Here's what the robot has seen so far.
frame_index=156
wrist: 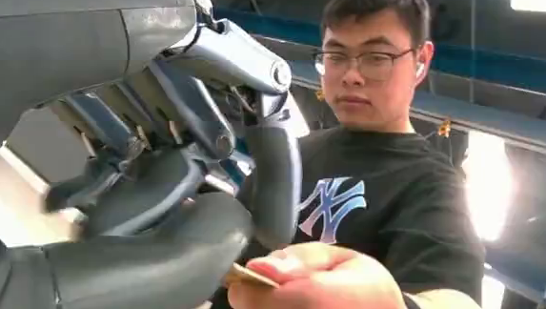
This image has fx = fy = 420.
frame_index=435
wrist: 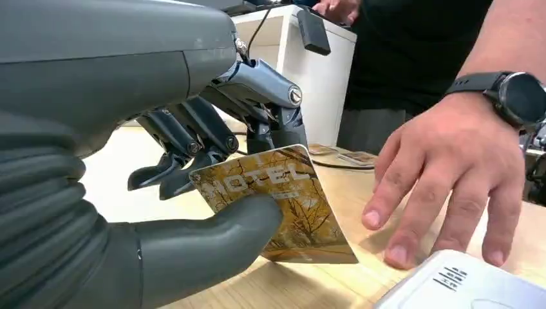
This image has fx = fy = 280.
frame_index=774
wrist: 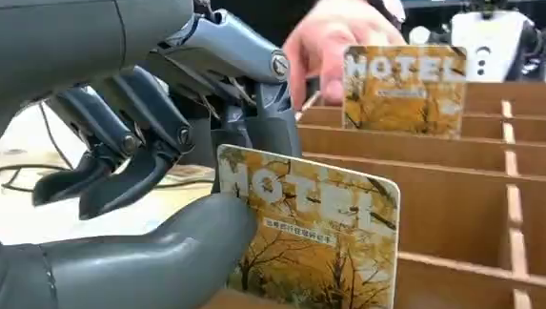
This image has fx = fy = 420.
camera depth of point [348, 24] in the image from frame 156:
593 mm
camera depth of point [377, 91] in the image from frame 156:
632 mm
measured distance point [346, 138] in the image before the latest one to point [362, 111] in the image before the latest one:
79 mm
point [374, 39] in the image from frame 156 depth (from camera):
591 mm
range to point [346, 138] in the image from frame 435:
724 mm
